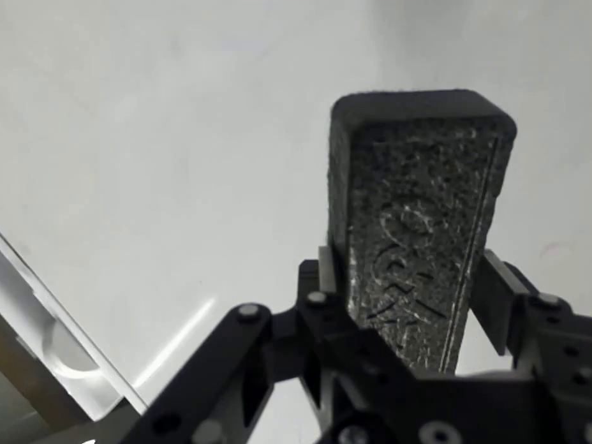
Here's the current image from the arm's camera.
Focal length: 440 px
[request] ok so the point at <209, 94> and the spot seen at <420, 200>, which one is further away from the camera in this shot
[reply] point at <209, 94>
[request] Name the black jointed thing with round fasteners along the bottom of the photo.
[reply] A robot gripper
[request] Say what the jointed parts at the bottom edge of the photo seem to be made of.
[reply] They seem to be made of black plastic or metal, held together with screws or pins.
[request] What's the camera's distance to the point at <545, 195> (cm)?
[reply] 29.3
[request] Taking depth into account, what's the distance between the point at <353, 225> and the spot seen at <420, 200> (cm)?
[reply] 2.1
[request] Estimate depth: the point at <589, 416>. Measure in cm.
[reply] 7.4
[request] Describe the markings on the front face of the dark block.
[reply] Engraved symbols and lines on a speckled surface
